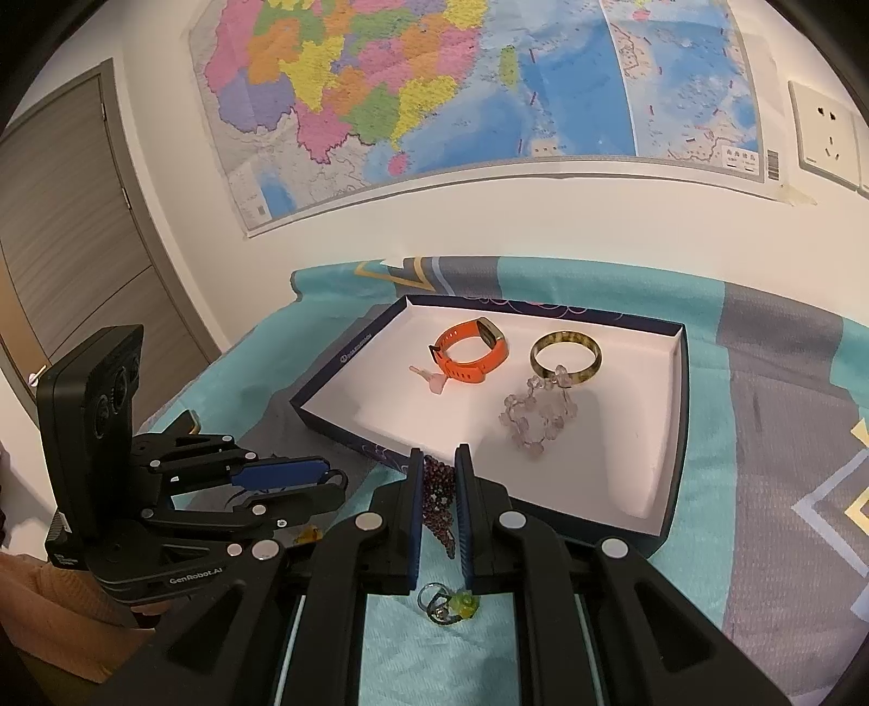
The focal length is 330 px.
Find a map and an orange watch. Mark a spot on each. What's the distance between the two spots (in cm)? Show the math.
Map: pixel (327, 101), depth ≈ 32.8 cm
Orange watch: pixel (472, 371), depth ≈ 26.9 cm
Difference across the image ≈ 42.0 cm
Depth difference = 32.8 - 26.9 = 5.9 cm
Distance = √(difference across the image² + depth difference²) = √(42.0² + 5.9²) = 42.4 cm
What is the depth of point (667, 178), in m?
0.212
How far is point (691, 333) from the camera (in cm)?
26.5
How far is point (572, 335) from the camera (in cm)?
28.1
